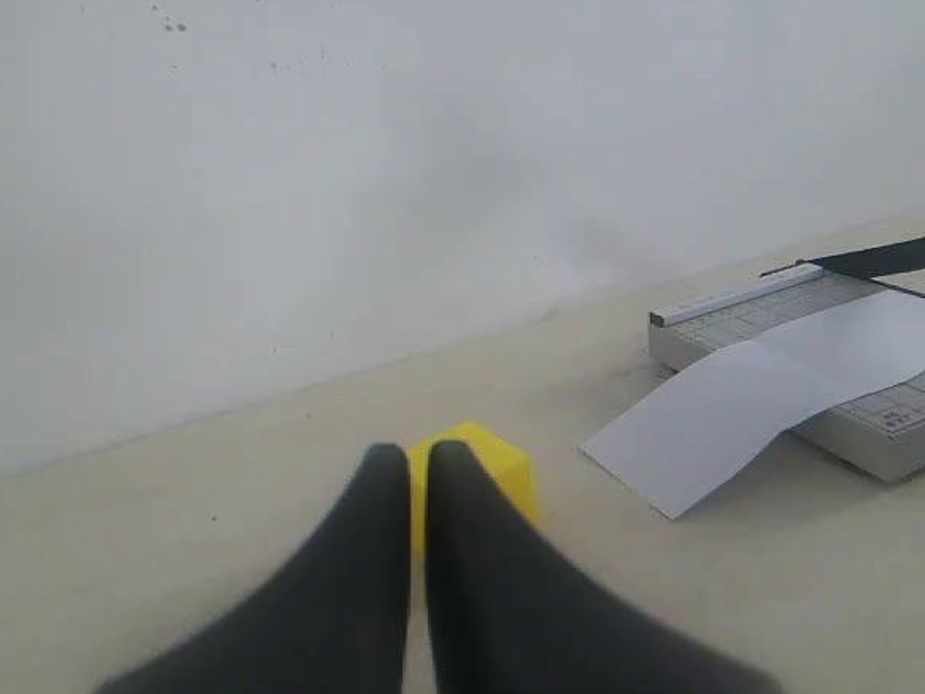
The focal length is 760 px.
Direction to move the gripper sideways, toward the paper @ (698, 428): right.
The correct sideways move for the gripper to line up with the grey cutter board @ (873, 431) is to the right.
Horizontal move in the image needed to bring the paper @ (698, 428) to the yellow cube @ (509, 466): left.
